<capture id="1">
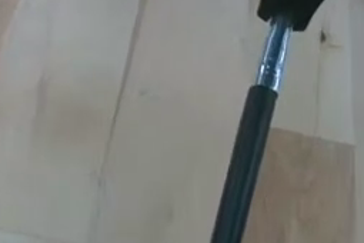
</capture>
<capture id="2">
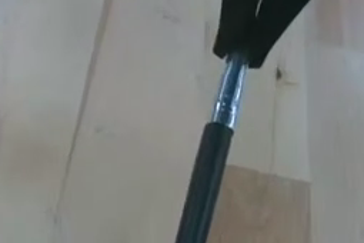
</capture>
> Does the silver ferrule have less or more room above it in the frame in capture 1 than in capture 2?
Less.
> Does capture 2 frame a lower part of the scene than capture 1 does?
No.
